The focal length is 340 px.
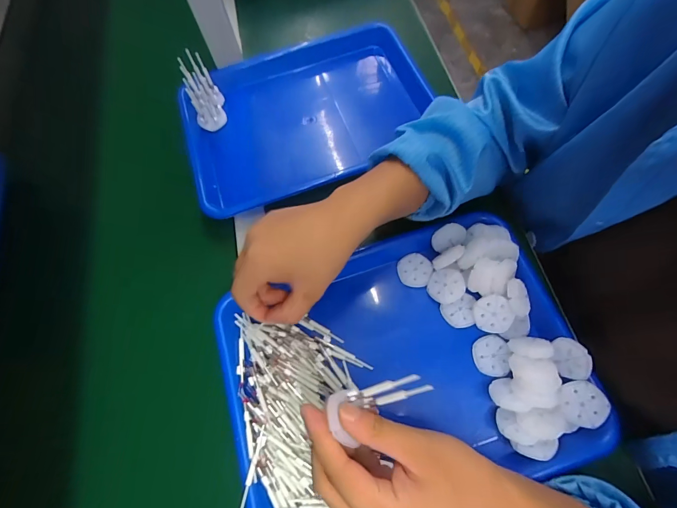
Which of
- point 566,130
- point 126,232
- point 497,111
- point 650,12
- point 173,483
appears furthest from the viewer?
point 173,483

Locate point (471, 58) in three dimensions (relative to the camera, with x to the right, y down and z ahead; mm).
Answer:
(609, -894, 1563)

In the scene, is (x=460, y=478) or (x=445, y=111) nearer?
(x=460, y=478)

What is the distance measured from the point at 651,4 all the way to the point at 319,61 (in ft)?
1.347

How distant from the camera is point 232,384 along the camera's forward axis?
0.333m

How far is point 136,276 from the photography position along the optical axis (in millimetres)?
731

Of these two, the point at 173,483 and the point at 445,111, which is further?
the point at 173,483

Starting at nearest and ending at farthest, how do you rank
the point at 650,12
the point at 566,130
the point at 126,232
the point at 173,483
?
the point at 650,12, the point at 566,130, the point at 126,232, the point at 173,483

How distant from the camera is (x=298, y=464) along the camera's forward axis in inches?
11.93

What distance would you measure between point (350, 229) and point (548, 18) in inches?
71.73

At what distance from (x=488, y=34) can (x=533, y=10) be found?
0.196 meters

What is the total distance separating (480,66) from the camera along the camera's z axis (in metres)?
1.562

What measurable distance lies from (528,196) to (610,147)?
123mm

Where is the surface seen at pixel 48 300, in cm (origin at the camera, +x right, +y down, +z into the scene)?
(-55.1, 8.9, 64.9)

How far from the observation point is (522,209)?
0.399 metres

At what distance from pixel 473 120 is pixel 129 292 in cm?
73.4

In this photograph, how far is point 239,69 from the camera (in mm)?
508

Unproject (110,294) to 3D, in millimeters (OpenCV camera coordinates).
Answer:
(-474, 84, 711)

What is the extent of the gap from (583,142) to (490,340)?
0.645 feet

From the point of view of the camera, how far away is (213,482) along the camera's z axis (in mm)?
836

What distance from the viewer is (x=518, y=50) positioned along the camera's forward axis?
1.554 metres

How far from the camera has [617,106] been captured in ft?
0.777

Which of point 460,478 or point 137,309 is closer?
point 460,478
